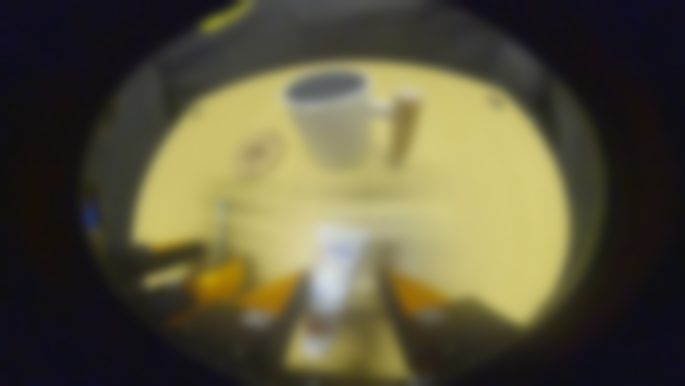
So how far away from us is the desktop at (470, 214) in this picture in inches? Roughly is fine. roughly 6 in
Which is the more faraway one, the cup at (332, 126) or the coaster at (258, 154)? the coaster
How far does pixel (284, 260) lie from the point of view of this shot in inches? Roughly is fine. roughly 6 in
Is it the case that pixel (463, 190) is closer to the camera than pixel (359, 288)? no
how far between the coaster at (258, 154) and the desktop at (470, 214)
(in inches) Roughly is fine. roughly 11 in
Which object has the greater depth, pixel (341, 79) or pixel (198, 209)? pixel (198, 209)
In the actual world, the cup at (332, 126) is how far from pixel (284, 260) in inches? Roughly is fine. roughly 6 in
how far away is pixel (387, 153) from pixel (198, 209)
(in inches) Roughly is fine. roughly 12 in
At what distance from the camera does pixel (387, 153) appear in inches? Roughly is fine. roughly 8 in
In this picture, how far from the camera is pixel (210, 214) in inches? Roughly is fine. roughly 8 in
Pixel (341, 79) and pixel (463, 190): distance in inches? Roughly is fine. roughly 8 in
